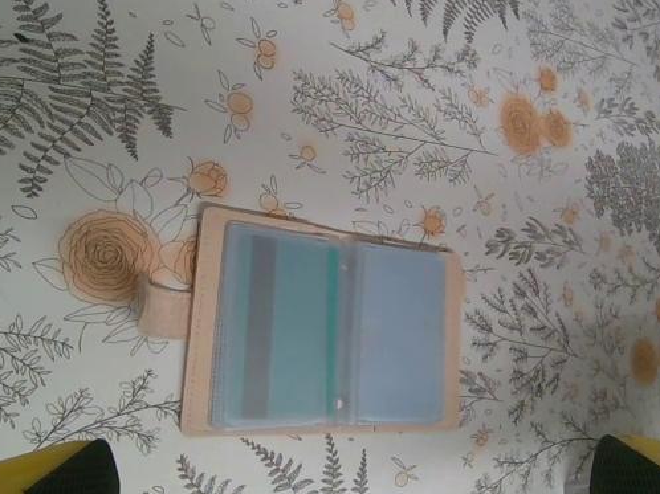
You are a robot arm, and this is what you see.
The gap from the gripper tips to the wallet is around 0.17 meters.
